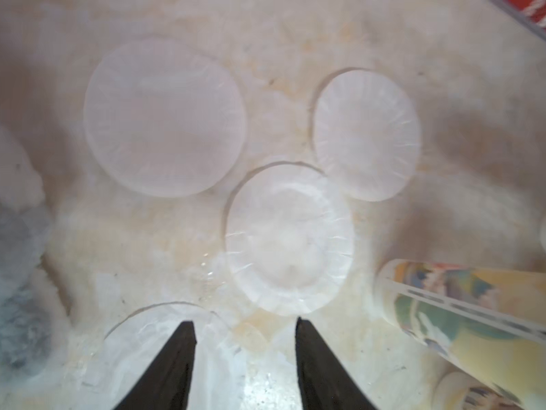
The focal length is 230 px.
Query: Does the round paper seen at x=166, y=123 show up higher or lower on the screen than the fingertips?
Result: higher
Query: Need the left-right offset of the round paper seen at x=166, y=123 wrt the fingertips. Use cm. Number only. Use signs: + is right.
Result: -6.0
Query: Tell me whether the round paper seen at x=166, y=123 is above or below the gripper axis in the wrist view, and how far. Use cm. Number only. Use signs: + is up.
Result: +5.9
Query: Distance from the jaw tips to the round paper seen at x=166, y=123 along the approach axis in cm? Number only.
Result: 12.3
